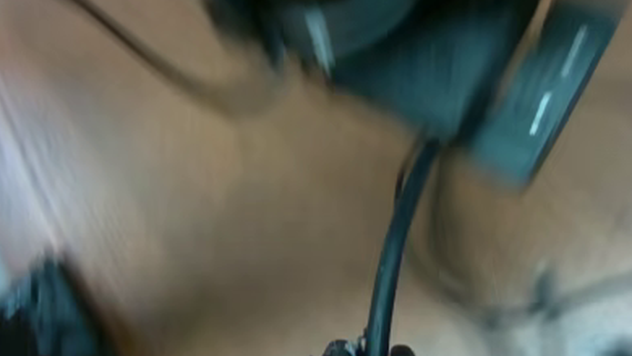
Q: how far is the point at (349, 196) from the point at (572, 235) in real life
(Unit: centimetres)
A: 19.6
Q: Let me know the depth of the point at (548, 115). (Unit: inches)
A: 6.4
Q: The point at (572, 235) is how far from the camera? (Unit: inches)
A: 15.6
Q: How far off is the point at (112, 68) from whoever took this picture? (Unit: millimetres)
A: 683
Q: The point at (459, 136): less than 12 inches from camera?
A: Yes.
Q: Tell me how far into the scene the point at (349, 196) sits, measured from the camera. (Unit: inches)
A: 19.1
